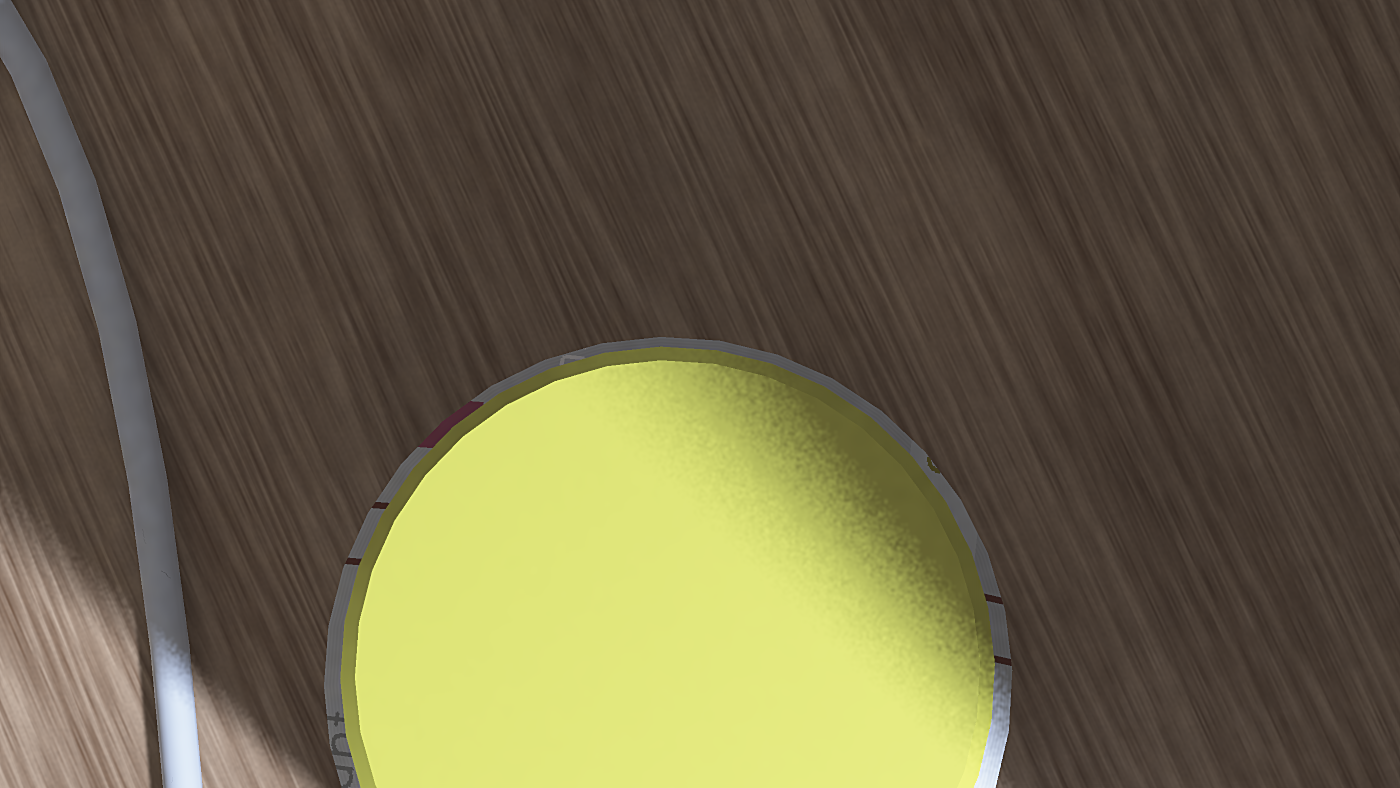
Between pixel (801, 782) and pixel (892, 54), the lens is nearest to pixel (801, 782).
As far as I can tell, pixel (674, 775) is 52.7 centimeters from the camera.
In camera coordinates, pixel (454, 530) has a depth of 53.0 centimeters.
